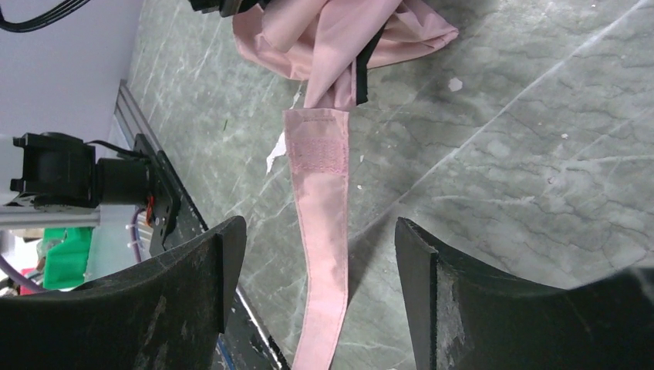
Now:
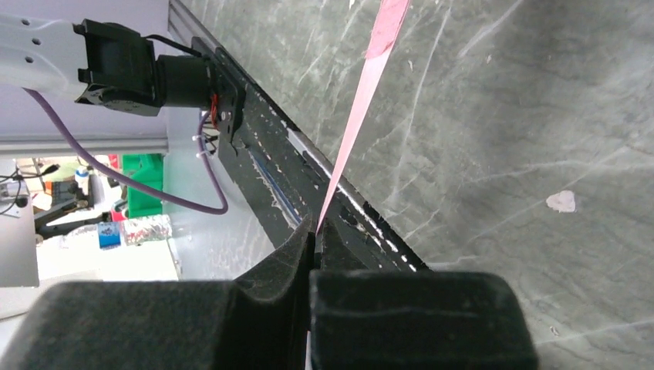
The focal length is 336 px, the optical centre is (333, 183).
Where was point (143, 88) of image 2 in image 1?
[77, 193]
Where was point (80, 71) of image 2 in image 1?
[13, 181]
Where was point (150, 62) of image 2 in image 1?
[90, 165]
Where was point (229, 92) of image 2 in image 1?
[165, 198]
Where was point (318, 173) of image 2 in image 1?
[236, 299]
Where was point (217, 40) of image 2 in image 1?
[160, 144]
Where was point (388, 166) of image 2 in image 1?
[287, 311]
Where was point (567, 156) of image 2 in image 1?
[395, 344]
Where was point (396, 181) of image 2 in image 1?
[293, 326]
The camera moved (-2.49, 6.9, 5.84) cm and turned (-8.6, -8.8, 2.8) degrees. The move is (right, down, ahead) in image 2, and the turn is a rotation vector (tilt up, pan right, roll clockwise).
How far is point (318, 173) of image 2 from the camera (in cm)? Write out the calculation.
Same point in image 1: (236, 299)
Lens distortion: small
With the camera's turn undone = (236, 299) rotated by (8.6, 8.8, -2.8) degrees = (297, 245)
Shift in y = 245 − 173 = 72 px
Pixels from centre = 245 − 183 = 62 px
Depth = (focal length × move down − pixels from centre × move ahead) / shift = (336 × 6.9 − 62 × 5.84) / 72 = (2318.4 − 362.08) / 72 = 1956.32 / 72 = 27.2 cm
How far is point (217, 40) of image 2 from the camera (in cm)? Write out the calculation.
Same point in image 1: (160, 144)
Lens distortion: small
With the camera's turn undone = (160, 144) rotated by (8.6, 8.8, -2.8) degrees = (215, 103)
Shift in y = 103 − 40 = 63 px
Pixels from centre = 103 − 183 = -80 px
Depth = (focal length × move down − pixels from centre × move ahead) / shift = (336 × 6.9 − (-80) × 5.84) / 63 = (2318.4 − (-467.2)) / 63 = 2785.6 / 63 = 44.2 cm
